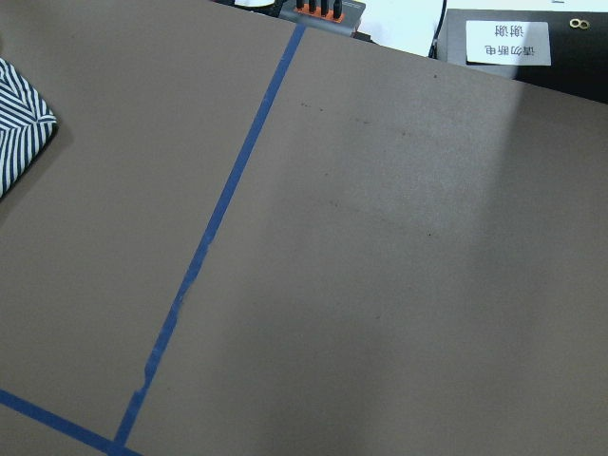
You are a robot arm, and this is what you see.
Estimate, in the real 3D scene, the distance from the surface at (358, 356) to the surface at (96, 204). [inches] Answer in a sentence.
The distance separating the surface at (358, 356) and the surface at (96, 204) is roughly 10.4 inches.
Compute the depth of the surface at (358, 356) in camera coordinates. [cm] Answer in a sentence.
Relative to the camera, the surface at (358, 356) sits at a depth of 34.3 centimeters.
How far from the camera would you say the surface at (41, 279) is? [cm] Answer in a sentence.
Along the camera's viewing axis, the surface at (41, 279) is 38.0 centimeters out.
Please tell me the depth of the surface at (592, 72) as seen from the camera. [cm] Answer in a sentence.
Seen from the camera, the surface at (592, 72) lies at a depth of 41.9 centimeters.
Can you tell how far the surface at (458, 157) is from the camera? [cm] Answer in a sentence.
The surface at (458, 157) appears at a camera distance of 37.7 centimeters.
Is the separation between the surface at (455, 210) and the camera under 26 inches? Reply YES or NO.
YES
